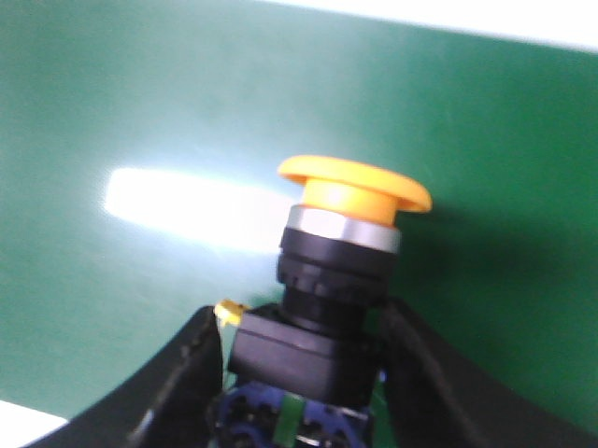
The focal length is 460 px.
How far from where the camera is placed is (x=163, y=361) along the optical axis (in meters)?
0.085

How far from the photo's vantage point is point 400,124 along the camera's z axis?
147mm

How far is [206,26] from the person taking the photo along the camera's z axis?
0.155 meters

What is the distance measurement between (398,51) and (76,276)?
0.130m

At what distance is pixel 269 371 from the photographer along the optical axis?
9.4 centimetres

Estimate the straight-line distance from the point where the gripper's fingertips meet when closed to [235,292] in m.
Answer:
0.042

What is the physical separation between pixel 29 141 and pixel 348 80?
0.369 feet

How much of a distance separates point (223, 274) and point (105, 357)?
0.049 m

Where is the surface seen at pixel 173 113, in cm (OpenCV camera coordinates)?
(-4.2, -3.4, 15.6)

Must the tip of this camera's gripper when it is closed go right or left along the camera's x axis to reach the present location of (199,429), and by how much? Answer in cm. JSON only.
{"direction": "left", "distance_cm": 1.7}

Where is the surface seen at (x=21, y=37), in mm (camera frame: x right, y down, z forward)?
(-97, -62, 164)

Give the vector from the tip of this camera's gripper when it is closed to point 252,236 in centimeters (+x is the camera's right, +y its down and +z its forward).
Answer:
(-1.7, -2.4, 3.5)

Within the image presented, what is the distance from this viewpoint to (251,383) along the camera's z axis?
0.079 meters

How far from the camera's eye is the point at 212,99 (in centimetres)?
15.5

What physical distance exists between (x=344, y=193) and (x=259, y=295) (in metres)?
0.062

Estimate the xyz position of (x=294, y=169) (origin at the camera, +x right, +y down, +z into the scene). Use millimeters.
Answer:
(0, -10, 107)

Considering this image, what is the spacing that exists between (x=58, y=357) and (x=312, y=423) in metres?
0.106

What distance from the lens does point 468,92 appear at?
14.4 cm

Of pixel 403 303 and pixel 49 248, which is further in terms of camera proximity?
pixel 49 248

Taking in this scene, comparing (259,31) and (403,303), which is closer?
(403,303)

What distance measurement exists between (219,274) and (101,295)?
4.1cm

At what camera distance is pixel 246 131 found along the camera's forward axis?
153 mm

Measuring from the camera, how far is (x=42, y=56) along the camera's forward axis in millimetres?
163

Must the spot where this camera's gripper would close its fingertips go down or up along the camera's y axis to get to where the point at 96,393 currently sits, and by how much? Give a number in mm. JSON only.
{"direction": "down", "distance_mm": 29}

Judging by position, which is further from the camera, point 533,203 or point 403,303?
point 533,203
